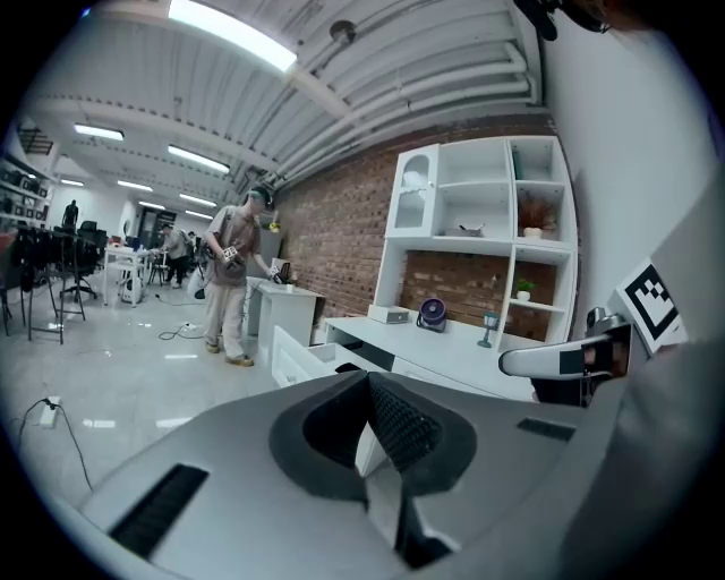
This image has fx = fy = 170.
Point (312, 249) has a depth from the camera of 212.2cm.
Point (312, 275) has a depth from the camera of 204.7cm.
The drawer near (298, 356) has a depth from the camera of 48.0cm.
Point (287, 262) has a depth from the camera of 241.7cm.
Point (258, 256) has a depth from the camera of 150.2cm.
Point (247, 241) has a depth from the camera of 131.8cm.
